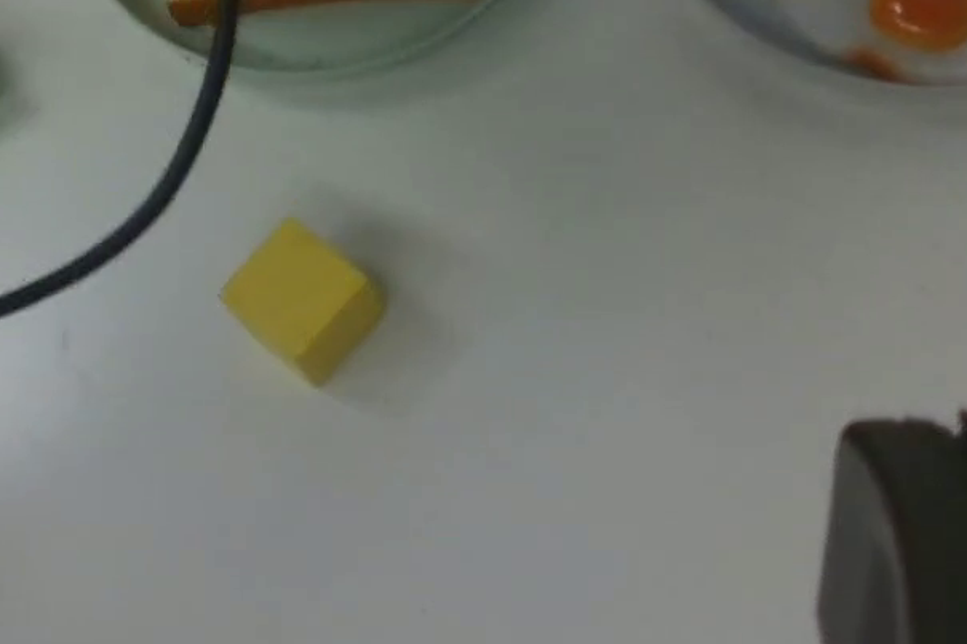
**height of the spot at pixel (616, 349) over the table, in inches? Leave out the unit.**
0.0

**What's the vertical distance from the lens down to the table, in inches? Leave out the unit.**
18.0

